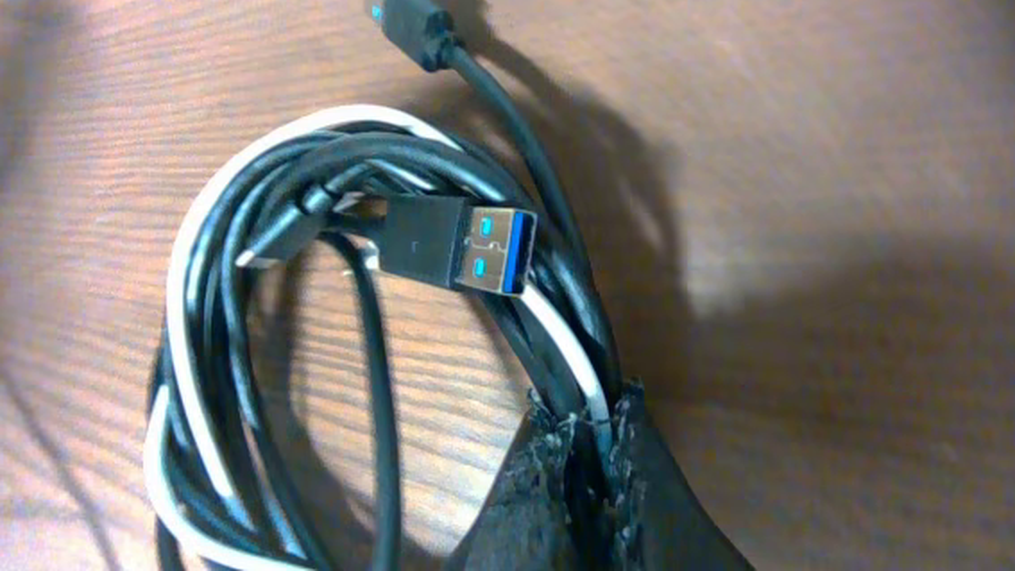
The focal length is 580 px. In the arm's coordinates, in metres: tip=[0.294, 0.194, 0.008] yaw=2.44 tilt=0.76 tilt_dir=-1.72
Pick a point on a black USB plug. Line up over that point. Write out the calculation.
Black USB plug: pixel (416, 24)
Where the gripper would land: (610, 445)
Error right in the picture ≈ -0.036 m
Error up in the picture ≈ 0.086 m
Picture right, in the arm's axes = (cos(yaw), sin(yaw)) = (cos(2.44), sin(2.44)) = (-0.764, 0.645)
Picture up, in the arm's axes = (-sin(yaw), cos(yaw)) = (-0.645, -0.764)
Move = error right × picture right + error up × picture up = -0.036 × (-0.764, 0.645) + 0.086 × (-0.645, -0.764) = (-0.028, -0.089) m
Goal = tip + move = (0.294, 0.194) + (-0.028, -0.089) = (0.266, 0.105) m
Distance to move = √((-0.028)² + (-0.089)²) = 0.093 m
Already lined up (within 0.02 m)? 0.093 ≥ 0.02, so no
